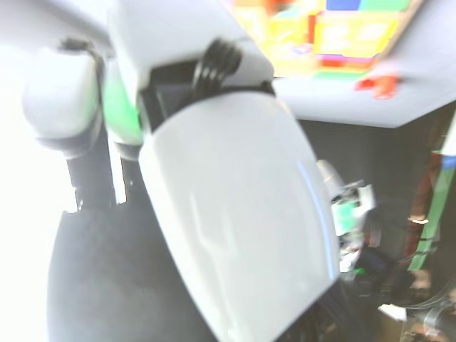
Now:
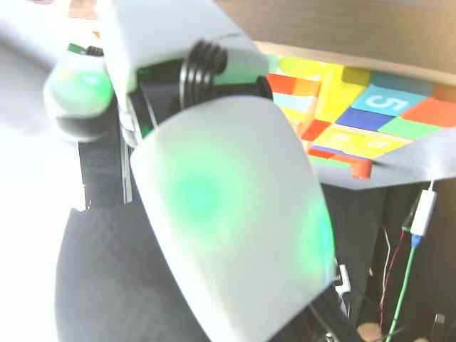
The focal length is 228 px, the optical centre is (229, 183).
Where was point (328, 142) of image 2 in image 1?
[327, 42]
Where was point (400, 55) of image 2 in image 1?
out of view
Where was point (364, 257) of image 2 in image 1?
[407, 203]
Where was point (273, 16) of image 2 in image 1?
out of view
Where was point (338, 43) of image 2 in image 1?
out of view
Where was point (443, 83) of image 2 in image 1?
out of view
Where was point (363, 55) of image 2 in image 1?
out of view
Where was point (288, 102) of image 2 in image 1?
[289, 13]
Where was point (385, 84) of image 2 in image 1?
out of view
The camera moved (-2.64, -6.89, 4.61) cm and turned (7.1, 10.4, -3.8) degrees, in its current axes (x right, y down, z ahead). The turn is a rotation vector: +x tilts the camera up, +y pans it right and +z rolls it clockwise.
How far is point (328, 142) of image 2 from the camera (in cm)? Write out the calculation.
Same point in image 1: (327, 42)
Lens distortion: too large to triangulate
Depth ≈ 20.6 cm
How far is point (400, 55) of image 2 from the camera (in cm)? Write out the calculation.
Same point in image 1: out of view, so can't triangulate
Depth ≈ 9.2 cm
